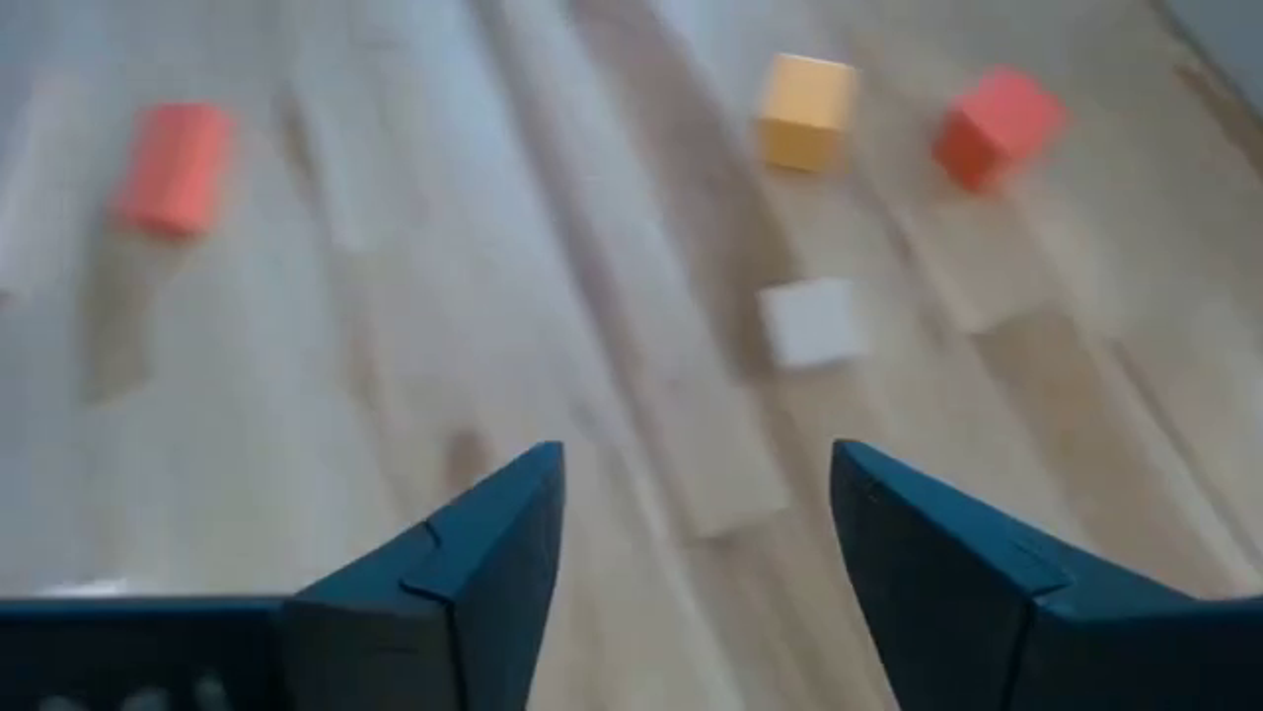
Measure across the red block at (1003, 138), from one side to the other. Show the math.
Actual size ~ 3.6 cm
Opposite edges: (963, 93), (1025, 164)
Size in pixels = sqrt((1025 - 963)**2 + (164 - 93)**2) = 94 px
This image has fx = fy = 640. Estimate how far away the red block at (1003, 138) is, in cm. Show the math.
Distance = focal length * actual size / size in pixels = 640 * 3.6 / 94 = 24.5 cm
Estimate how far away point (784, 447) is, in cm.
23.5
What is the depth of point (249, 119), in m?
0.305
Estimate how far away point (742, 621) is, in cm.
21.9
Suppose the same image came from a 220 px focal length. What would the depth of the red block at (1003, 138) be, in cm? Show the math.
Distance = focal length * actual size / size in pixels = 220 * 3.6 / 94 = 8.4 cm
